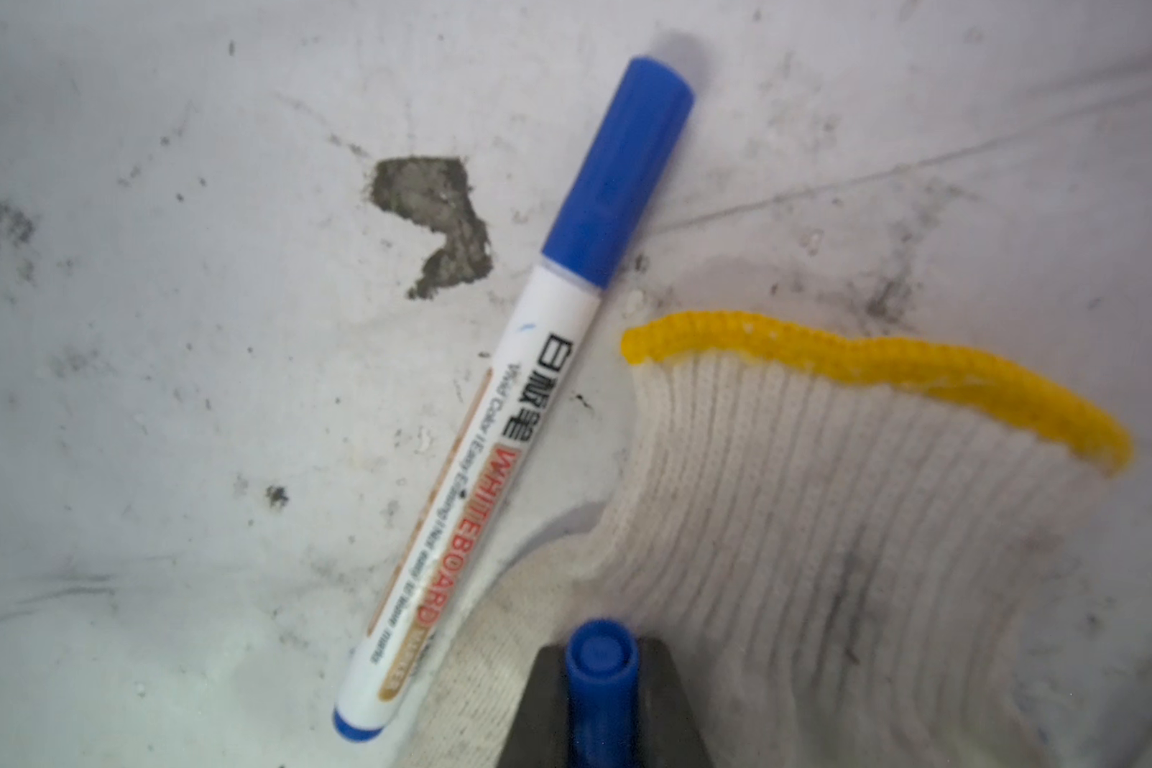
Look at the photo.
<question>Which half of the photo, left or right, would you crop off to get rid of the glove at [849, 498]?
(a) left
(b) right</question>
<answer>b</answer>
<question>Using pixel coordinates with the origin at the top-left corner, does the glove at [849, 498] have a larger x value than the blue cap at [598, 691]?
(a) yes
(b) no</question>
<answer>a</answer>
